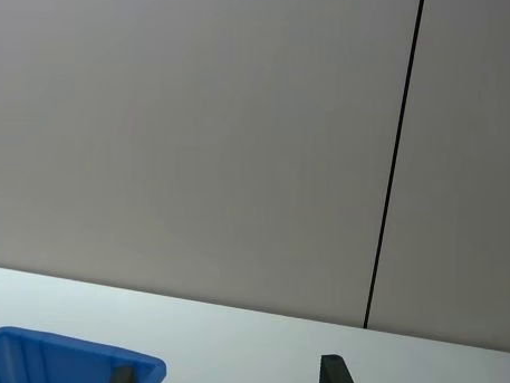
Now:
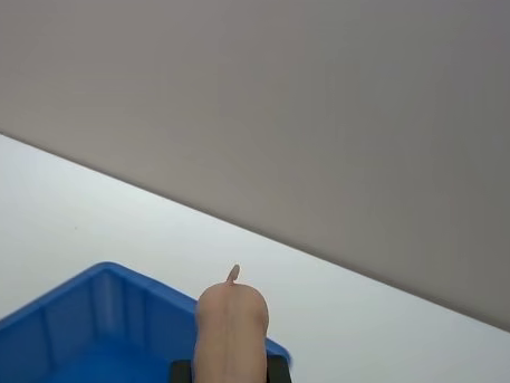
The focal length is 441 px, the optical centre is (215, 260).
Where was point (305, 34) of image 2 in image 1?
[143, 127]
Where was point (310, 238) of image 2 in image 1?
[183, 285]
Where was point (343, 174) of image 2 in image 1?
[195, 229]
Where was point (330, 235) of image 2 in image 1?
[198, 279]
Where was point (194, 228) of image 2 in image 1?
[82, 296]
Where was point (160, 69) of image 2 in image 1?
[30, 167]
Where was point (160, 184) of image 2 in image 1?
[45, 265]
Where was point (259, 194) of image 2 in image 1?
[133, 257]
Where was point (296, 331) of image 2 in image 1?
[179, 358]
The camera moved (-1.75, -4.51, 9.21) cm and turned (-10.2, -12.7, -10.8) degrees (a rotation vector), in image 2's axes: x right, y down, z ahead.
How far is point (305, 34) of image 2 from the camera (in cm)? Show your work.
Same point in image 1: (143, 127)
Lens distortion: small
Corrected for the turn = (143, 127) rotated by (10.2, 12.7, 10.8) degrees = (275, 34)
Disparity in x = 275 - 305 = -30 px
Pixels from centre = 275 - 215 = 60 px
Depth = (focal length * move right - pixels from centre * move ahead) / disparity = (441 * (-1.75) - 60 * 9.21) / (-30) = (-771.75 - 552.6) / (-30) = -1324.35 / (-30) = 44.1 cm
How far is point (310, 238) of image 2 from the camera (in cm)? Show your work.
Same point in image 1: (183, 285)
Lens distortion: small
Corrected for the turn = (183, 285) rotated by (10.2, 12.7, 10.8) degrees = (284, 209)
Disparity in y = 209 - 238 = -29 px
Pixels from centre = 209 - 260 = -51 px
Depth = (focal length * move down - pixels from centre * move ahead) / disparity = (441 * (-4.51) - (-51) * 9.21) / (-29) = (-1988.91 - (-469.71)) / (-29) = -1519.2 / (-29) = 52.4 cm
